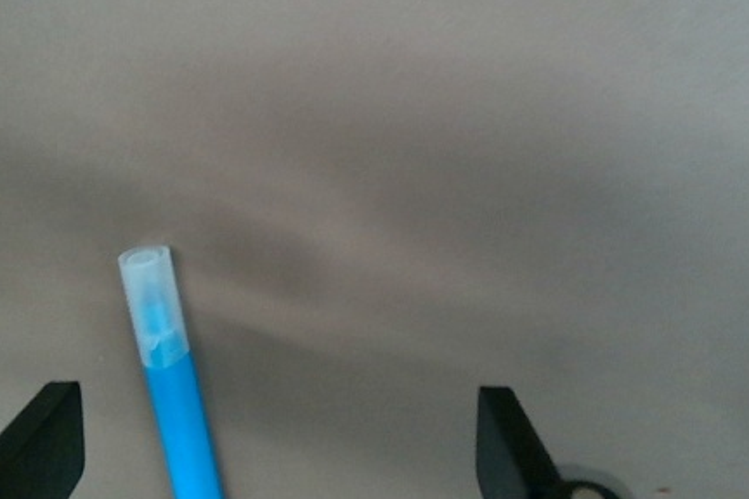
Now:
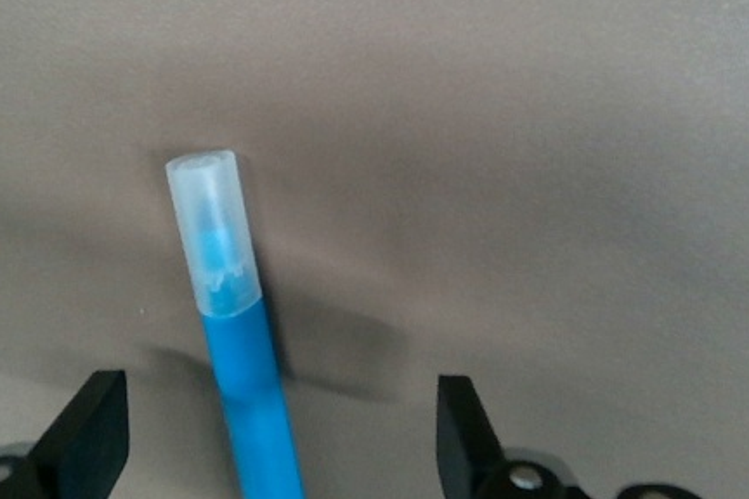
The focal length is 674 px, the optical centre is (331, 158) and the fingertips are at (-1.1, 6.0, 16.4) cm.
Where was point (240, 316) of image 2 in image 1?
[172, 365]
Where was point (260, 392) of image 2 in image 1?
[188, 420]
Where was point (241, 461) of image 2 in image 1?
[176, 479]
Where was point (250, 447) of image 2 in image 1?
[182, 467]
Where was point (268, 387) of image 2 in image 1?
[194, 416]
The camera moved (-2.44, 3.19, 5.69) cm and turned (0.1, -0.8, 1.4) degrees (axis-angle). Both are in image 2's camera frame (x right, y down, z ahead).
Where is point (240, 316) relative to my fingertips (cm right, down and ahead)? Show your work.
Match in image 1: (172, 365)
Lens distortion: small
With the camera's turn undone = (172, 365) rotated by (-0.1, 0.8, -1.4) degrees = (187, 369)
Parallax in x = 187 - 240 = -53 px
Pixels from centre = 187 - 331 = -144 px
Depth = (focal length * move right - pixels from centre * move ahead) / parallax = (674 * (-2.44) - (-144) * 5.69) / (-53) = (-1644.56 - (-819.36)) / (-53) = -825.2 / (-53) = 15.6 cm
Right of the camera = (x - centre x) * depth / focal length = (240 - 331) * 15.6 / 674 = -2.1 cm
Down from the camera = (y - centre y) * depth / focal length = (316 - 158) * 15.6 / 674 = 3.7 cm
Offset = (right, down, depth) - fingertips = (-2.1, 3.7, 15.6) - (-1.1, 6.0, 16.4) = (-1.0, -2.3, -0.8) cm
Would the fingertips close on that exact spot? no
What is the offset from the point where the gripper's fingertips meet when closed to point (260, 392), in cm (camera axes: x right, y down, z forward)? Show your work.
Match in image 1: (188, 420)
Lens distortion: small
With the camera's turn undone = (188, 420) rotated by (-0.1, 0.8, -1.4) degrees = (204, 424)
Parallax in x = 204 - 260 = -56 px
Pixels from centre = 204 - 331 = -127 px
Depth = (focal length * move right - pixels from centre * move ahead) / parallax = (674 * (-2.44) - (-127) * 5.69) / (-56) = (-1644.56 - (-722.63)) / (-56) = -921.93 / (-56) = 16.5 cm
Right of the camera = (x - centre x) * depth / focal length = (260 - 331) * 16.5 / 674 = -1.7 cm
Down from the camera = (y - centre y) * depth / focal length = (392 - 158) * 16.5 / 674 = 5.7 cm
Offset = (right, down, depth) - fingertips = (-1.7, 5.7, 16.5) - (-1.1, 6.0, 16.4) = (-0.6, -0.3, 0.1) cm
Would the fingertips close on that exact spot? yes
